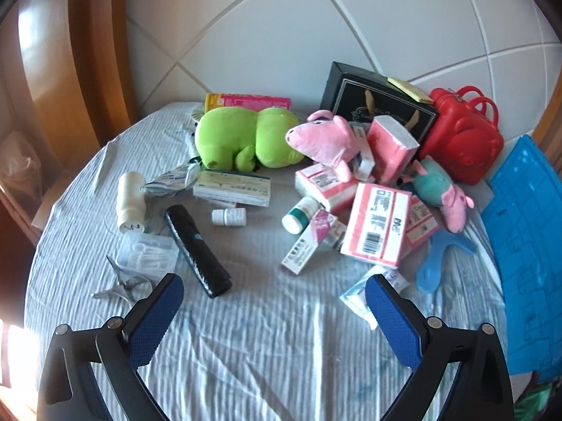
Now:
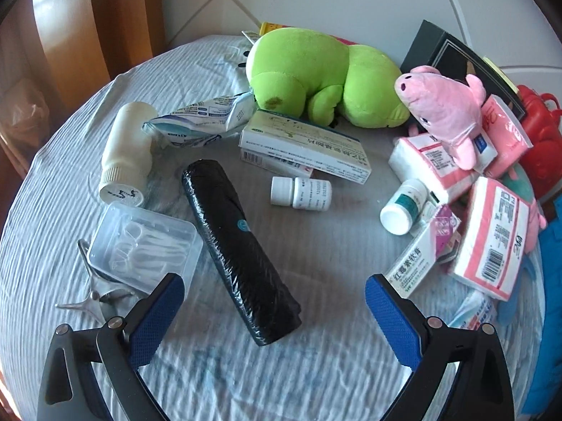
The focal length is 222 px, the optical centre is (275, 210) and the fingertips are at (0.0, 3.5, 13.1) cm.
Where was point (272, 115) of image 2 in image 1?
[212, 172]
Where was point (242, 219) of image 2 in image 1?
[197, 233]
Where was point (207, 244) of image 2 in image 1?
[181, 249]
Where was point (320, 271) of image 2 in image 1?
[244, 259]
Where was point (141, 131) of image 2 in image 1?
[138, 191]
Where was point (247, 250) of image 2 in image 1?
[201, 249]
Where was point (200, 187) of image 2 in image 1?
[174, 219]
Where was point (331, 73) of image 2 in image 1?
[244, 139]
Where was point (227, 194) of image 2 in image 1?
[189, 221]
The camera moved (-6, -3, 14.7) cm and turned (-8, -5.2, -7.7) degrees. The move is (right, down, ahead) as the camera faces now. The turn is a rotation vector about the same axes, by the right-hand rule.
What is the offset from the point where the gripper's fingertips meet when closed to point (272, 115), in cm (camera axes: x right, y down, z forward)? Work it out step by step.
Match in image 1: (212, 172)
Lens distortion: too large to triangulate
Estimated depth ≈ 21.9 cm
Right of the camera ≈ -0.4 cm
Down from the camera ≈ -10.1 cm
Offset = (right, down, depth) − fingertips = (-0.4, -10.1, 21.9) − (0.0, 3.5, 13.1) = (-0.4, -13.6, 8.8) cm
Between the fingers? no
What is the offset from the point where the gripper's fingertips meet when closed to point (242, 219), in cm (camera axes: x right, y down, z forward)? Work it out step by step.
Match in image 1: (197, 233)
Lens distortion: small
With the camera's turn undone = (197, 233) rotated by (8, 5.2, 7.7) degrees = (219, 193)
Parallax in y = 193 − 219 = -26 px
Pixels from centre = 193 − 210 = -17 px
Depth = (focal length × move down − pixels from centre × move ahead) ÷ parallax = (222 × (-3) − (-17) × 14.7) ÷ (-26) = (-666 − (-249.9)) ÷ (-26) = -416.1 ÷ (-26) = 16.0 cm
Right of the camera = (x − centre x) × depth ÷ focal length = (242 − 275) × 16.0 ÷ 222 = -2.4 cm
Down from the camera = (y − centre y) × depth ÷ focal length = (219 − 210) × 16.0 ÷ 222 = 0.6 cm
Offset = (right, down, depth) − fingertips = (-2.4, 0.6, 16.0) − (0.0, 3.5, 13.1) = (-2.4, -2.9, 2.9) cm
Between the fingers? no
